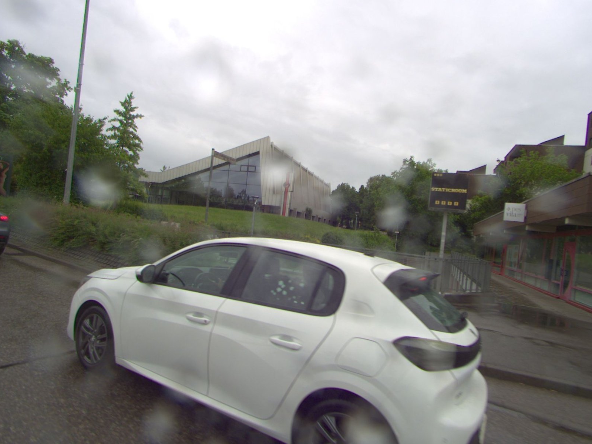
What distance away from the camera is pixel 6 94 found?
2074 cm

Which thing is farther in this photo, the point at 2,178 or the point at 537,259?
the point at 537,259

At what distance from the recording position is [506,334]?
704cm

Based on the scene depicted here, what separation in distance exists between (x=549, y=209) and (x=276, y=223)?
3985 centimetres

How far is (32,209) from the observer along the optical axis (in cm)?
1121

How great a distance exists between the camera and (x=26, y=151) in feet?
43.4

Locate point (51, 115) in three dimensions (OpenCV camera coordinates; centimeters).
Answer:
(-963, -403, 1442)

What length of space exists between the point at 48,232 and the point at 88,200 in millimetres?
5620

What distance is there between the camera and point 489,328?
297 inches

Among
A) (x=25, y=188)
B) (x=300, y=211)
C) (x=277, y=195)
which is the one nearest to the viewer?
(x=25, y=188)

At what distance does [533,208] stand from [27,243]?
18764 mm

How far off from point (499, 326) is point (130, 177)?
2748 cm

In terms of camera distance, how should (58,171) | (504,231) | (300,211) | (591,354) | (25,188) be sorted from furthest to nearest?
(300,211) > (504,231) > (58,171) > (25,188) > (591,354)

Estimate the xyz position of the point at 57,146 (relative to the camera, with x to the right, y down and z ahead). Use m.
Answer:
(-8.98, -2.73, 13.76)

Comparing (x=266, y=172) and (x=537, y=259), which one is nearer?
(x=537, y=259)

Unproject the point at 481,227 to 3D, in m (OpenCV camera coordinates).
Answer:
(15.73, 0.48, 31.03)

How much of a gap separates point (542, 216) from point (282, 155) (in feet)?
199

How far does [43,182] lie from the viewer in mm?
14323

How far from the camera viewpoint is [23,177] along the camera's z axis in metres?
14.2

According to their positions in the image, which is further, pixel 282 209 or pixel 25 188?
pixel 282 209

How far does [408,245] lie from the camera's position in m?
47.6

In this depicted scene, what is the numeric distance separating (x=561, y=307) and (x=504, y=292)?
2983 millimetres

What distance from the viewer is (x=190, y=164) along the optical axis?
2720 inches
